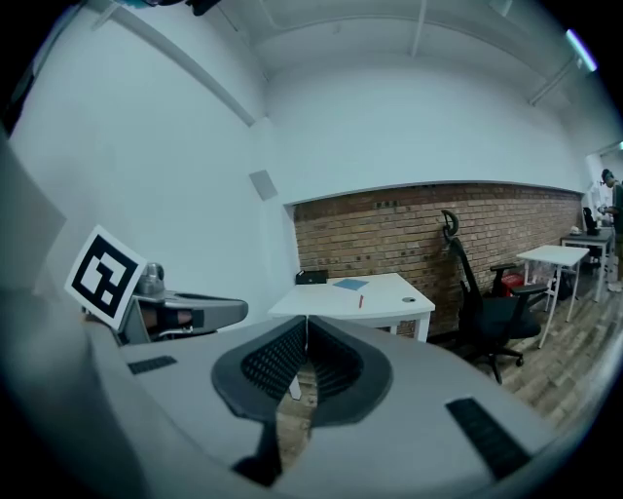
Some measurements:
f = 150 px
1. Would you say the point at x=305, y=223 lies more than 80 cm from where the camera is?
Yes
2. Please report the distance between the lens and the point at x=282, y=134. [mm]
About 1095 mm
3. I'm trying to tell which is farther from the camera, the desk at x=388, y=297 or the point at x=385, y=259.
The point at x=385, y=259
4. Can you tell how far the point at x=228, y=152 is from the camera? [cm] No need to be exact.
About 78 cm
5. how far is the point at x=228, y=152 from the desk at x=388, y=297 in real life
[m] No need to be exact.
About 1.28 m
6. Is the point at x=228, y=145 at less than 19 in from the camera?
No
